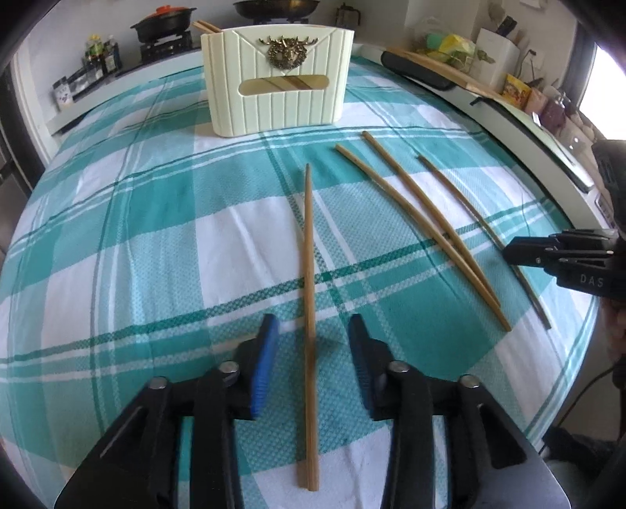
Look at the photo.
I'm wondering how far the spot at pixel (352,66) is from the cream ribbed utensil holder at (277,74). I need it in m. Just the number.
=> 0.460
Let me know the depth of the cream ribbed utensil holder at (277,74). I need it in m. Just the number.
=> 0.190
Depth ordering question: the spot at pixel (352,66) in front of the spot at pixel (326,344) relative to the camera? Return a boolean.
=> false
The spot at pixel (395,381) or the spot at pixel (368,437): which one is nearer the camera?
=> spot at pixel (395,381)
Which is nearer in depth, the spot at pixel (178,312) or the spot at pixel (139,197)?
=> spot at pixel (178,312)
